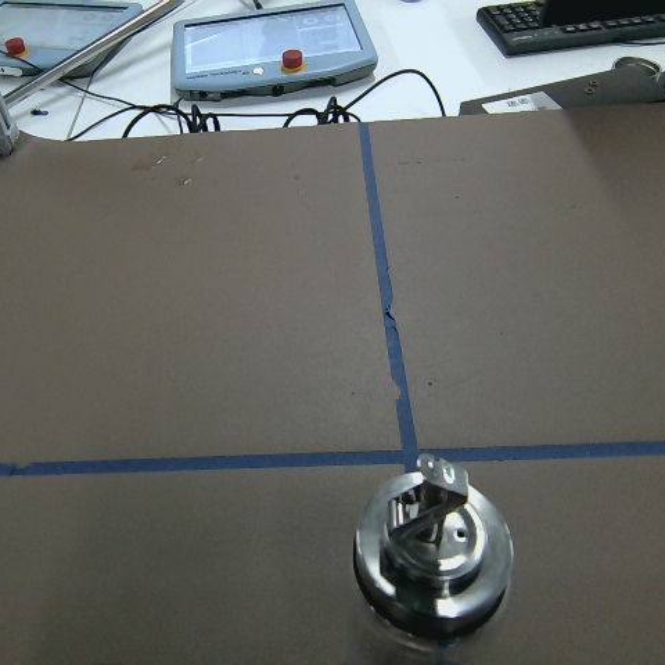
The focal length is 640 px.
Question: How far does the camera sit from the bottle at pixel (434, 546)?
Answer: About 20.5 cm

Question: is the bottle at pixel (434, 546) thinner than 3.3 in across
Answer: Yes

